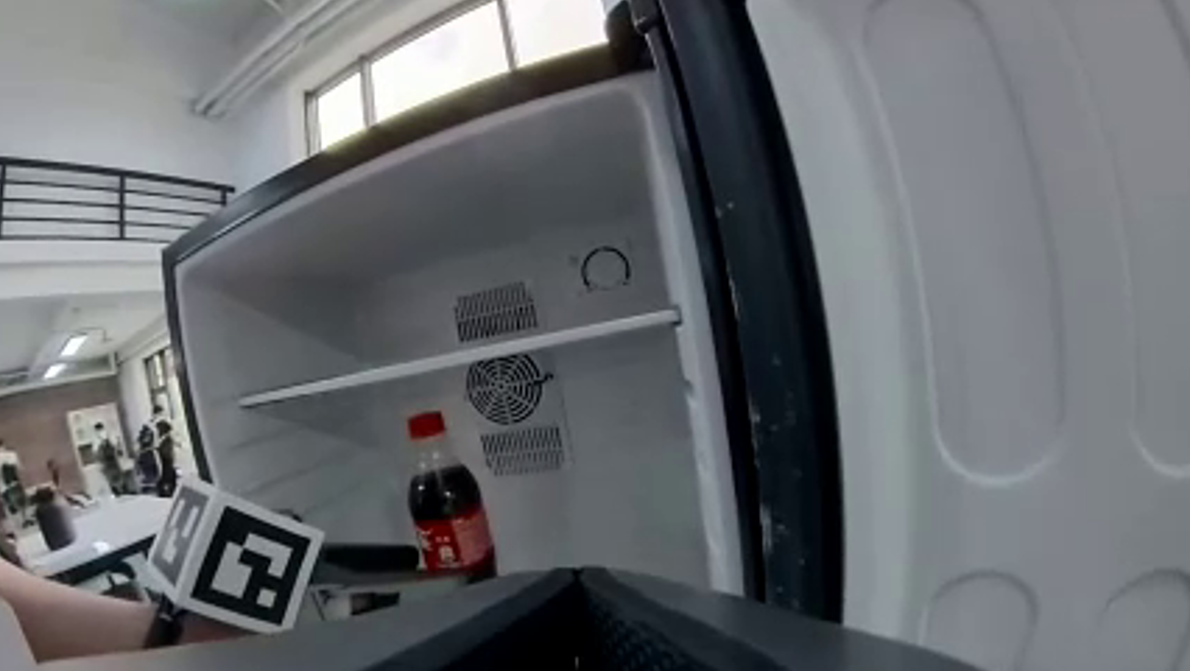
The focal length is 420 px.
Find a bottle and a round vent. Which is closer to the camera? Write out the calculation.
Bottle: at (445, 490), depth ≈ 31.7 cm
Round vent: at (501, 387), depth ≈ 41.8 cm
Depths: 31.7 < 41.8
Answer: bottle
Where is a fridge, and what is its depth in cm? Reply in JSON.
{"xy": [953, 169], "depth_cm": 8.5}
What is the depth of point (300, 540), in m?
0.203
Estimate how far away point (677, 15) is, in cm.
11.9
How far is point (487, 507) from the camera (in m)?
0.450
